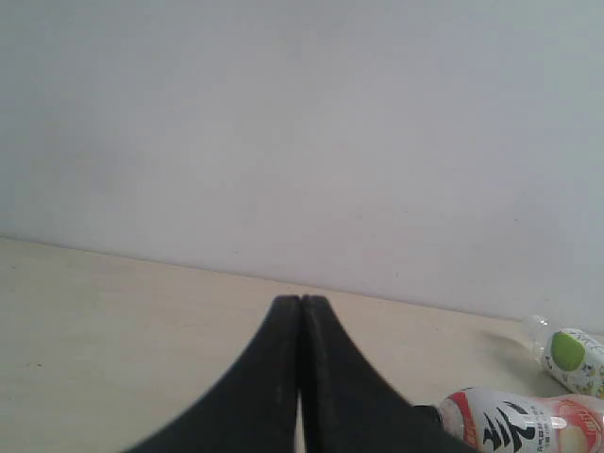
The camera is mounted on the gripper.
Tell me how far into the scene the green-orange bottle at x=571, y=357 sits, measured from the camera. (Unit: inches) 22 in
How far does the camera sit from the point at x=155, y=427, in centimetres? 41 cm
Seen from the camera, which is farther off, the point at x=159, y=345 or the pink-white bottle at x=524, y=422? the point at x=159, y=345
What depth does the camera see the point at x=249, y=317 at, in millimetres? 605 mm
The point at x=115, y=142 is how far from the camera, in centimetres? 65 cm
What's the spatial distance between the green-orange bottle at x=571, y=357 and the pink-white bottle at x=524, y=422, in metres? 0.20 m
